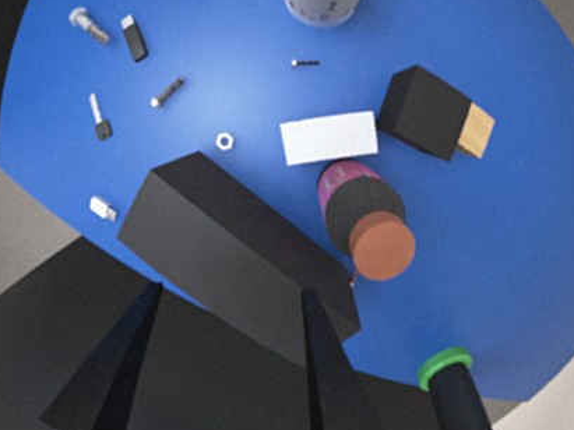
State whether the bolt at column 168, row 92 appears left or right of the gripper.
Left, that's it.

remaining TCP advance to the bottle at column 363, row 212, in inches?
0.9in in the pointing direction.

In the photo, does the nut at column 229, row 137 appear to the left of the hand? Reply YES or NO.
YES

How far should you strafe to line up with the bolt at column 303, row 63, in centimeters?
4.5cm right to line up with the bolt at column 303, row 63.

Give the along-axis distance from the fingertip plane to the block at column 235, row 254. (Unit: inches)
1.7in.

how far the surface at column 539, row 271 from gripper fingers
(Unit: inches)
The surface at column 539, row 271 is 16.5in away.

